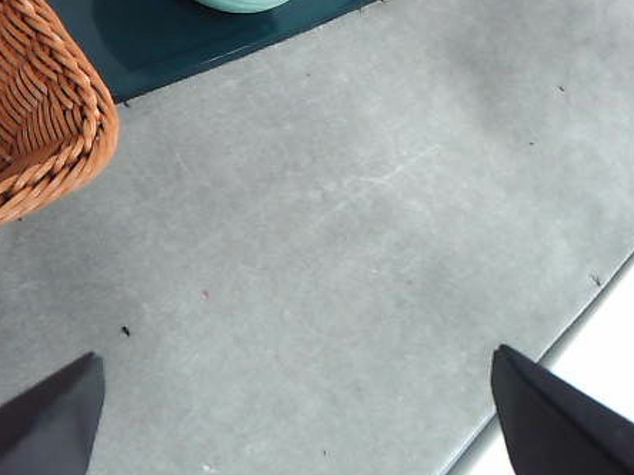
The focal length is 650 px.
> How far away from the viewer does point (567,224) sit?
A. 8 in
B. 18 in
C. 4 in
B. 18 in
> How far away from the viewer does point (259,442) sit?
A. 21 in
B. 12 in
B. 12 in
> How far away from the viewer does point (473,377) sit?
A. 7 in
B. 2 in
C. 3 in
D. 15 in
D. 15 in
> How far away from the viewer does point (153,462) sit?
A. 11 in
B. 23 in
C. 8 in
D. 16 in
A. 11 in
> How far away from the viewer does point (360,159) sit?
A. 11 in
B. 16 in
B. 16 in
> How far away from the viewer does point (26,84) sit?
A. 23 in
B. 16 in
C. 11 in
C. 11 in
> distance from camera to point (604,26)?
A. 11 in
B. 23 in
B. 23 in
